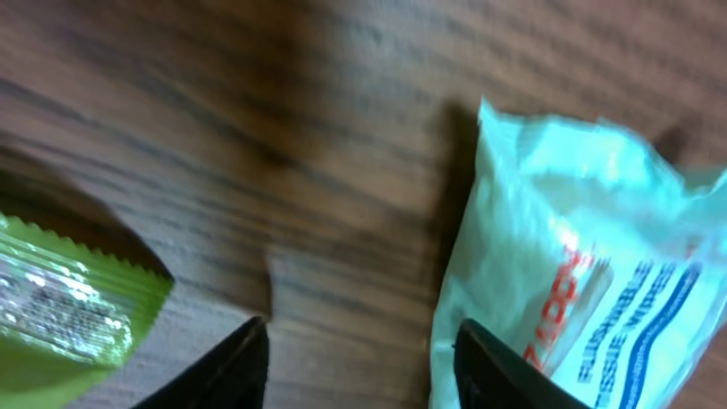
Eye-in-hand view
- If this photo were flipped horizontally, left to right, would the green packet at column 82, row 300 be on the left or right side of the teal wipes packet at column 586, row 276?
- right
- Dragging a cursor across the photo from the left edge to the right edge, which would it pass first, the teal wipes packet at column 586, row 276 or the green packet at column 82, row 300?
- the green packet
